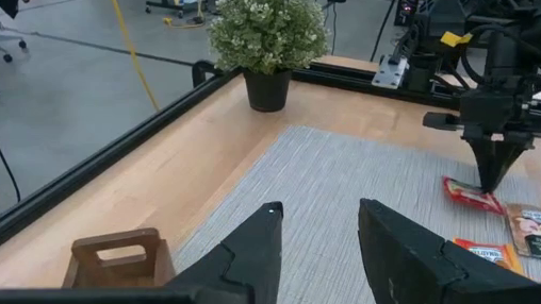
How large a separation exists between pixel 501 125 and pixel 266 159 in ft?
0.958

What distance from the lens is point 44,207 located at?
40.9 centimetres

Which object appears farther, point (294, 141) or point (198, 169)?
point (294, 141)

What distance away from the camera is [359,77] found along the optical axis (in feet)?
2.334

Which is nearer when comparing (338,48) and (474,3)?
(474,3)

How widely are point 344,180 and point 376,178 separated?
4.4 centimetres

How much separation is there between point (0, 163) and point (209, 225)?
2115 millimetres

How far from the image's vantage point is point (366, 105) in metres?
0.634

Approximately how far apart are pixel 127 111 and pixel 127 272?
7.707 ft

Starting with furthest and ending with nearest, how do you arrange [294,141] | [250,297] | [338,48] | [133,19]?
[133,19] → [338,48] → [294,141] → [250,297]

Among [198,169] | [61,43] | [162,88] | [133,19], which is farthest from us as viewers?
[133,19]

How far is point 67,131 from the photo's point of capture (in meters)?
2.243

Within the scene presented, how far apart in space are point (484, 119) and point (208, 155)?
1.169 ft

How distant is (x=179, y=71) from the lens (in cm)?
307.1

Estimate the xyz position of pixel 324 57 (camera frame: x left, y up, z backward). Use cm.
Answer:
(-13.0, 22.6, -82.2)

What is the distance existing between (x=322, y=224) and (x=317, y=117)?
0.829 ft

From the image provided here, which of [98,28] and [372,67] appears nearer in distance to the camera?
[372,67]

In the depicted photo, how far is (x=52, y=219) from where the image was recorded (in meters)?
0.400

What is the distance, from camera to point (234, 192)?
436mm

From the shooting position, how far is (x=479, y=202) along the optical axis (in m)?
0.406

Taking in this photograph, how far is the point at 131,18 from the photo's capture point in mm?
4507

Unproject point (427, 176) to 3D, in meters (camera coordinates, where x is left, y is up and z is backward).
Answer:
(-0.214, -0.034, -0.459)

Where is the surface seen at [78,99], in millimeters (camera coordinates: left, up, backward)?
(1428, 393, -2614)
